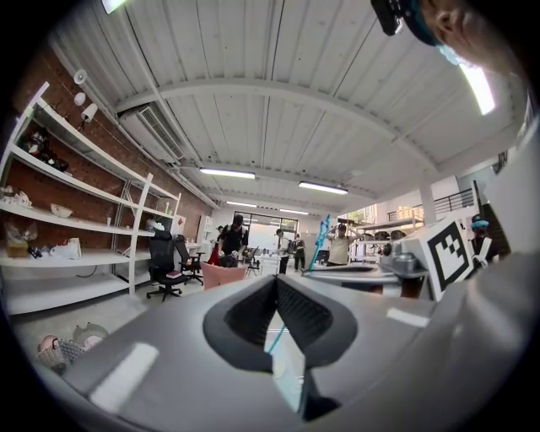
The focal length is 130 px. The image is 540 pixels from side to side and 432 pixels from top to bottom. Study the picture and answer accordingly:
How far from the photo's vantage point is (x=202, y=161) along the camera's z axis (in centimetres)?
275.0

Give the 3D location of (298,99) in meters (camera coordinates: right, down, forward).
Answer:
(0.285, -1.196, 1.050)

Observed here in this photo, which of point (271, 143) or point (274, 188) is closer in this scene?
point (271, 143)

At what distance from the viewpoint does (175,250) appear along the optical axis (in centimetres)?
248.1

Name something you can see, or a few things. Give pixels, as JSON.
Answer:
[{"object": "star stick", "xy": [322, 240]}]

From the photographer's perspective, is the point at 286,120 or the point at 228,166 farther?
the point at 228,166

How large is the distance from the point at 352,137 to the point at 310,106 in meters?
0.855

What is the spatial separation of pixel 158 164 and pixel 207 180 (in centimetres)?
169.0

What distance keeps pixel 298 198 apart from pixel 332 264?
2.726 meters

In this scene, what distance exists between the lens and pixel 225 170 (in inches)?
96.23

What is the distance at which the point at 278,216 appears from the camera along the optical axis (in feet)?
16.488

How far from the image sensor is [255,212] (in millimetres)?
4991

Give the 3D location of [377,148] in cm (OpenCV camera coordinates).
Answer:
(179.2, -111.8, 162.8)

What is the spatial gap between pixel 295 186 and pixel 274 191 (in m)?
0.790

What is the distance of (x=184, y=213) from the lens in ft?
12.181

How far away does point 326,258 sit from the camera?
3093mm

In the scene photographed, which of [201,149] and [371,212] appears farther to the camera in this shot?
[371,212]

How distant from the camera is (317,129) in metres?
1.613
